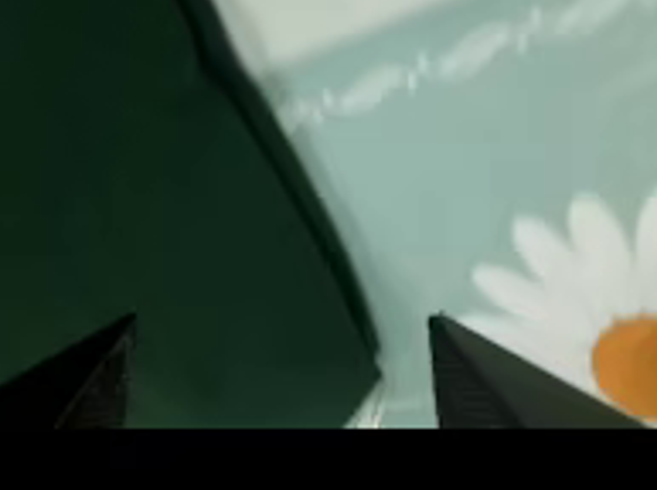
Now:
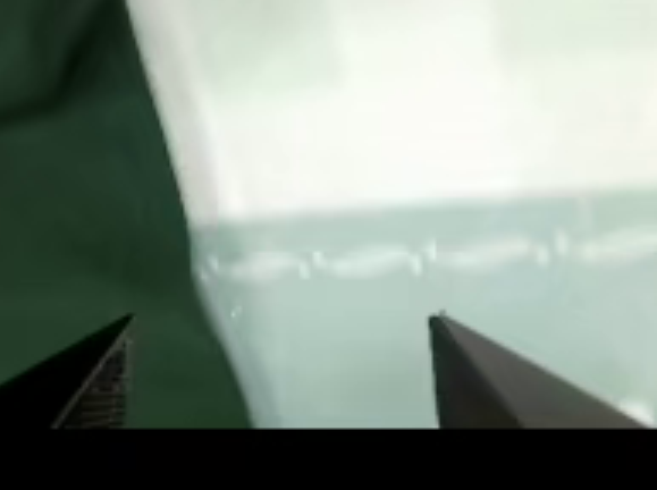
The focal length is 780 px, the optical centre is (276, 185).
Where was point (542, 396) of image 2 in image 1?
on the gripper
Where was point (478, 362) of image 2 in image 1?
on the gripper
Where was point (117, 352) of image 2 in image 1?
on the gripper
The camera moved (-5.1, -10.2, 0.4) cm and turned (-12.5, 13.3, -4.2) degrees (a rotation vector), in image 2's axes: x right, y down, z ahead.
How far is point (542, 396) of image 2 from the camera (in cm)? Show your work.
In image 1: it moves with the camera, so can't triangulate
Estimated depth ~ 14.4 cm
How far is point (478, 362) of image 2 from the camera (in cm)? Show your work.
In image 1: it moves with the camera, so can't triangulate
Estimated depth ~ 16.3 cm
